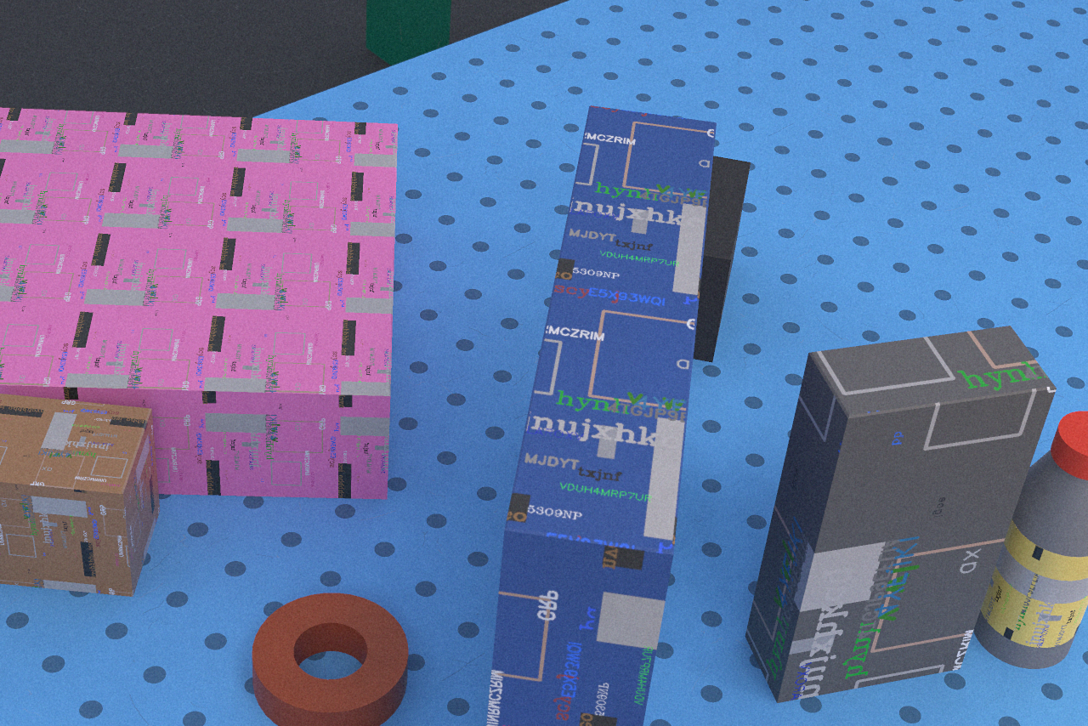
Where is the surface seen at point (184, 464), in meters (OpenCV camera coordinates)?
(-0.171, 0.048, 0.876)

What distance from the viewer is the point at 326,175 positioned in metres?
0.98

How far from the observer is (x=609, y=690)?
656 mm

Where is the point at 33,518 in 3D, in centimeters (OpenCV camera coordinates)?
(-22.4, 6.8, 80.8)

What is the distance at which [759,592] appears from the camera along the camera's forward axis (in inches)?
32.41

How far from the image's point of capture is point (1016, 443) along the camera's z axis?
74.8 cm

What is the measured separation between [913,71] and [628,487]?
698 mm

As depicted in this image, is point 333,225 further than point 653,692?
Yes

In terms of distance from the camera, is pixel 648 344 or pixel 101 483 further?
pixel 101 483

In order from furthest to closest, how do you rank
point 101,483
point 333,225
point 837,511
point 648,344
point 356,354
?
point 333,225
point 356,354
point 101,483
point 837,511
point 648,344

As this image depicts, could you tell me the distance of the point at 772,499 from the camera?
3.017 ft

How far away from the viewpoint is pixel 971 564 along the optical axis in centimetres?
79.3

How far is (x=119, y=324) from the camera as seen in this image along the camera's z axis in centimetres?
87.6

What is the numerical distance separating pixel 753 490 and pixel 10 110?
17.79 inches

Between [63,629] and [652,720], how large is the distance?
26.5 centimetres

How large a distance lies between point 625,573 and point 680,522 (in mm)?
288

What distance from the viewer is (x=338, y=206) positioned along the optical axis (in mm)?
962

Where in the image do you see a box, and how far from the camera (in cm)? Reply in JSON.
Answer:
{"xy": [605, 432], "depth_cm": 65.0}
